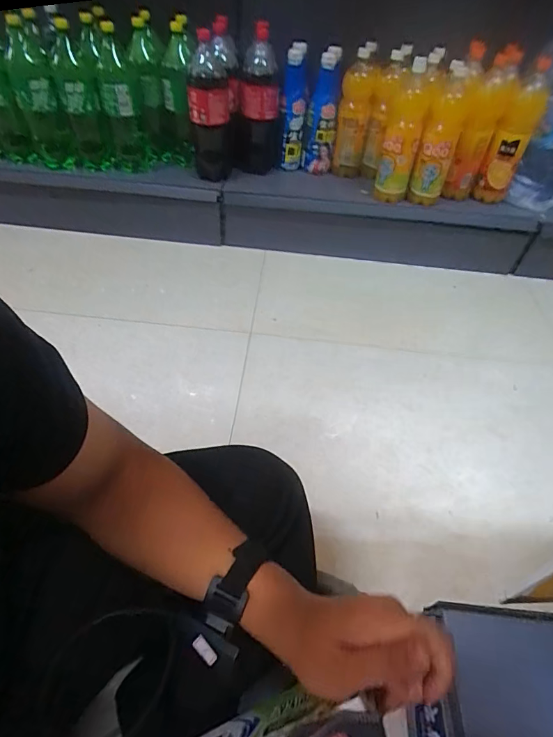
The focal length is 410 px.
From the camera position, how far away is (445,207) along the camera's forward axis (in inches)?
41.63

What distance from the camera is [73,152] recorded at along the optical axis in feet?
3.487

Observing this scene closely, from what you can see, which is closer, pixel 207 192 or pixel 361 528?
pixel 361 528

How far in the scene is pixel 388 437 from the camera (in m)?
0.798

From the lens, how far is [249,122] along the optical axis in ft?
3.456

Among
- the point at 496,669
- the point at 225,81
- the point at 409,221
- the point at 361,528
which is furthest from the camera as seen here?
the point at 409,221

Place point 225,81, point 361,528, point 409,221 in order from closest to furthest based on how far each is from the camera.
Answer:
point 361,528, point 225,81, point 409,221

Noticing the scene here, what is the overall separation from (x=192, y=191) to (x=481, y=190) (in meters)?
0.792

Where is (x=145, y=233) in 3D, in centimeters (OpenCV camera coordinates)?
(-38.2, -39.6, 118.7)

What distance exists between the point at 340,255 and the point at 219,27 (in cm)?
61.9

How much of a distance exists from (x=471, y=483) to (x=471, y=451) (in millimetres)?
66

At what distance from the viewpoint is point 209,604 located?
36.8 centimetres

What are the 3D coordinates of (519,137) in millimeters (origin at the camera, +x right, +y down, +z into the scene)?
(592, -563, 989)

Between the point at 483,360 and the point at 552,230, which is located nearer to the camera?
the point at 483,360

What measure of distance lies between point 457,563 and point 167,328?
0.760 meters

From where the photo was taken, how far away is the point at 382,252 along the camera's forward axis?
3.754 feet

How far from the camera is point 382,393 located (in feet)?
2.813

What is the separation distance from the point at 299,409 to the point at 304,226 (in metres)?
0.562

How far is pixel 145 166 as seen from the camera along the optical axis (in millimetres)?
1104

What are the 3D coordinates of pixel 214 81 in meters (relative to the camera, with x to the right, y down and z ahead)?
(-0.147, -0.676, 0.954)

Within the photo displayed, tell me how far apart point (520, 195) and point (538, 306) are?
31.1 cm

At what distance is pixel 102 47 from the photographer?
94.3 cm
